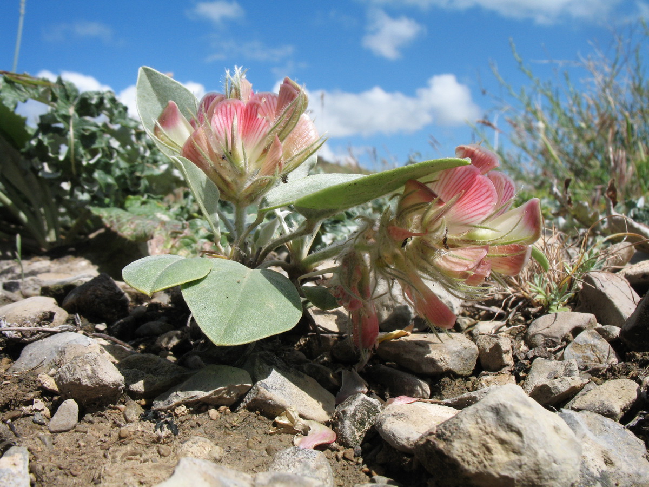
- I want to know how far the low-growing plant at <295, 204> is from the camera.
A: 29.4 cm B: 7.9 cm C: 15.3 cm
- C
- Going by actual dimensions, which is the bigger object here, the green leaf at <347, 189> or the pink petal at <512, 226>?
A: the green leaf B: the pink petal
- A
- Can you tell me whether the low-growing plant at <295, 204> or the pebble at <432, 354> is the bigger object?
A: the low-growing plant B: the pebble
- A
